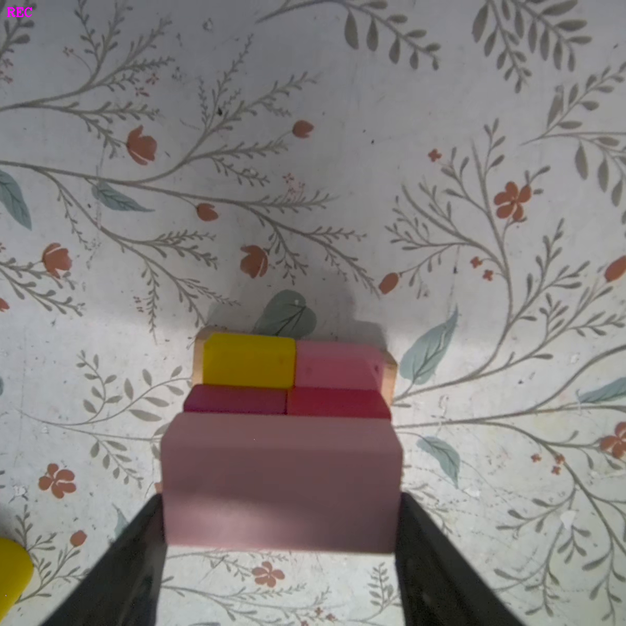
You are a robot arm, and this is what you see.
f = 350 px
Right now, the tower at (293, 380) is 4 cm from the gripper tips.
